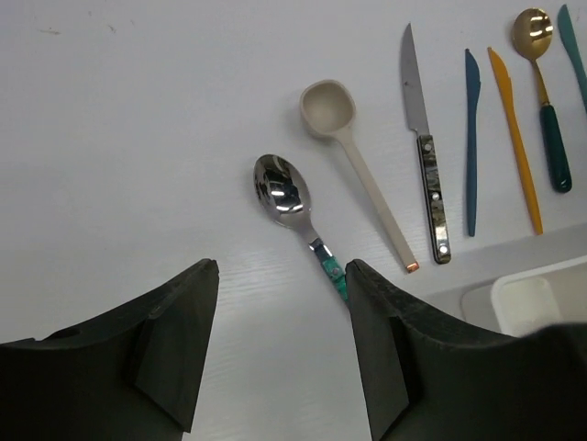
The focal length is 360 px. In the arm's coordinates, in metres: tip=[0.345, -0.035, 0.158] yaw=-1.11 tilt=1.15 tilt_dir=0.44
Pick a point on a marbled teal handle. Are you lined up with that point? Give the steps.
Marbled teal handle: pixel (331, 266)
Going straight down, the gripper lands at: (283, 292)
Offset right in the picture ≈ 0.038 m
Offset up in the picture ≈ 0.019 m
Picture right, in the arm's axes = (cos(yaw), sin(yaw)) = (cos(-1.11), sin(-1.11)) = (0.445, -0.896)
Picture up, in the arm's axes = (-sin(yaw), cos(yaw)) = (0.896, 0.445)
Move = offset right × picture right + offset up × picture up = 0.038 × (0.445, -0.896) + 0.019 × (0.896, 0.445) = (0.034, -0.026) m
Target = tip + move = (0.345, -0.035) + (0.034, -0.026) = (0.379, -0.061) m
Distance to move = √(0.034² + (-0.026)²) = 0.043 m
Lined up (within 0.02 m)? 0.043 ≥ 0.02, so no
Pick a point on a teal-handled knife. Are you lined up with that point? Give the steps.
Teal-handled knife: pixel (471, 68)
Going straight down, the gripper lands at: (283, 292)
Offset right in the picture ≈ 0.183 m
Offset up in the picture ≈ 0.213 m
Picture right, in the arm's axes = (cos(yaw), sin(yaw)) = (cos(-1.11), sin(-1.11)) = (0.445, -0.896)
Picture up, in the arm's axes = (-sin(yaw), cos(yaw)) = (0.896, 0.445)
Move = offset right × picture right + offset up × picture up = 0.183 × (0.445, -0.896) + 0.213 × (0.896, 0.445) = (0.272, -0.069) m
Target = tip + move = (0.345, -0.035) + (0.272, -0.069) = (0.617, -0.104) m
Distance to move = √(0.272² + (-0.069)²) = 0.281 m
Lined up (within 0.02 m)? 0.281 ≥ 0.02, so no
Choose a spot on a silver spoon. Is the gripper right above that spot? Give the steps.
Silver spoon: pixel (280, 186)
Going straight down, the gripper lands at: (283, 292)
Offset right in the picture ≈ -0.003 m
Offset up in the picture ≈ 0.081 m
Picture right, in the arm's axes = (cos(yaw), sin(yaw)) = (cos(-1.11), sin(-1.11)) = (0.445, -0.896)
Picture up, in the arm's axes = (-sin(yaw), cos(yaw)) = (0.896, 0.445)
Move = offset right × picture right + offset up × picture up = -0.003 × (0.445, -0.896) + 0.081 × (0.896, 0.445) = (0.071, 0.039) m
Target = tip + move = (0.345, -0.035) + (0.071, 0.039) = (0.416, 0.004) m
Distance to move = √(0.071² + 0.039²) = 0.081 m
Lined up (within 0.02 m)? 0.081 ≥ 0.02, so no
